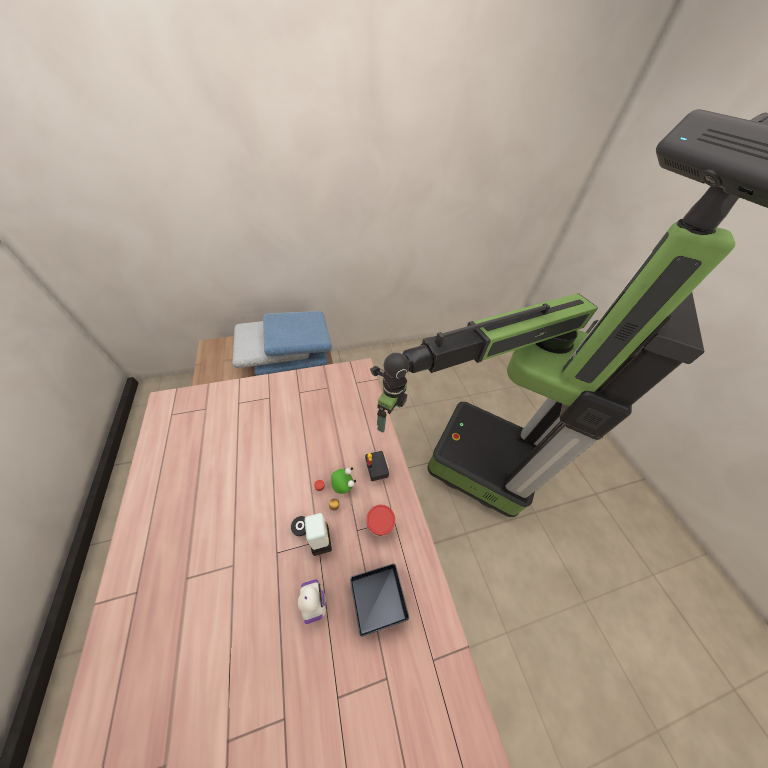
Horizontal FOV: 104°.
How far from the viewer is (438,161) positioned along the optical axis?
1.67 m

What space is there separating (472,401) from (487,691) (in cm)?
157.4

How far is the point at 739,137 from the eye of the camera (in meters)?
0.51

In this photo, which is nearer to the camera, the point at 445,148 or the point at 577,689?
the point at 577,689

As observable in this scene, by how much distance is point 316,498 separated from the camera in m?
1.07

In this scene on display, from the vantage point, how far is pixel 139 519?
991 millimetres

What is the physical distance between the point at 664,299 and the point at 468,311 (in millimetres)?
1965

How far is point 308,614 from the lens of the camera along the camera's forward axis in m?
0.78

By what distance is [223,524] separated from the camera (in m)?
1.00

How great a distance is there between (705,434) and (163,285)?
316.4 cm

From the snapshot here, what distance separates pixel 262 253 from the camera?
1.79m

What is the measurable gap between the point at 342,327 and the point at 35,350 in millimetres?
1693

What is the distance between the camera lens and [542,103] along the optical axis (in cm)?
159.3

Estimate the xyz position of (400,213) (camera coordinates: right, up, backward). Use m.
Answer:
(0.101, 1.041, -1.830)

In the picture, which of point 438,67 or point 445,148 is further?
point 445,148

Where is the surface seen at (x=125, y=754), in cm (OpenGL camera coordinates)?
(-58.8, -84.3, -68.2)

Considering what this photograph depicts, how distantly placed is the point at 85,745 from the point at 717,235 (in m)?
1.77

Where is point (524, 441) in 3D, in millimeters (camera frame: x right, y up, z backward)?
(832, -340, -1775)

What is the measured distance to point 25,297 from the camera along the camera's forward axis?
1503 millimetres

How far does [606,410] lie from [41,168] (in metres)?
2.42
